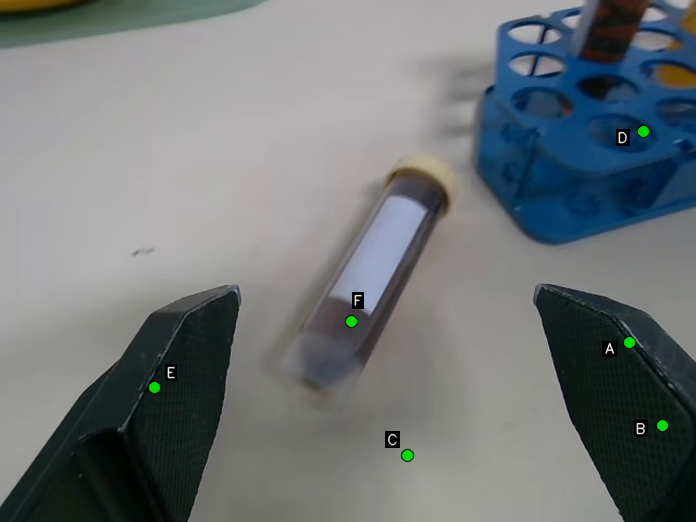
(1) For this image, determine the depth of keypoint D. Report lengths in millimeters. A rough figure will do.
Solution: approx. 184 millimeters
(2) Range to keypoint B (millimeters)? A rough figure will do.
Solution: approx. 61 millimeters
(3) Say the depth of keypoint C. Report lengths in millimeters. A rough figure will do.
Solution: approx. 134 millimeters
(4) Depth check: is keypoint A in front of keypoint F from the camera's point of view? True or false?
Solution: true
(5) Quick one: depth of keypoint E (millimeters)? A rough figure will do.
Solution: approx. 62 millimeters
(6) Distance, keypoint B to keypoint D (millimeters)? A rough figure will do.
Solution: approx. 168 millimeters
